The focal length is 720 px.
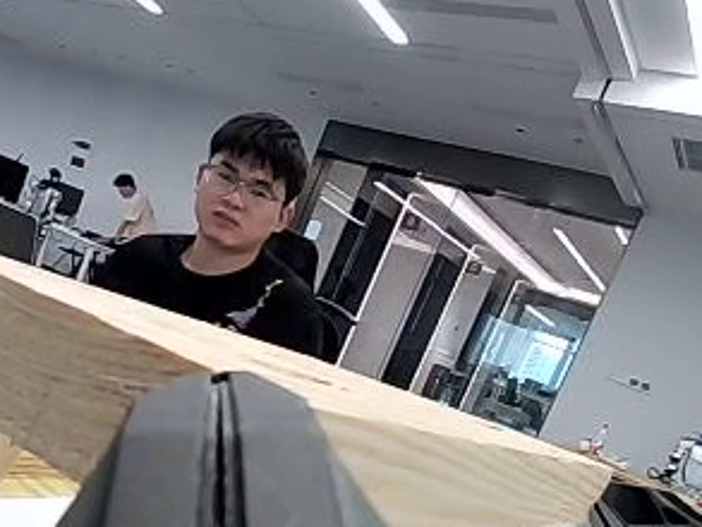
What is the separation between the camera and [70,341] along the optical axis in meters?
0.114

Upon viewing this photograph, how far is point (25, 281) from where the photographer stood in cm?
13.5

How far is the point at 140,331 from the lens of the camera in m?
0.109

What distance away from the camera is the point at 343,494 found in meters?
0.068

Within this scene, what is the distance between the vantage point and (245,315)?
128.8 centimetres

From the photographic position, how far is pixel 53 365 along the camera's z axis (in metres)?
0.115

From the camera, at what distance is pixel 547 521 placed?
8.03 inches

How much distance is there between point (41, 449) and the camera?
0.364 feet

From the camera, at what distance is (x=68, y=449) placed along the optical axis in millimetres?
107
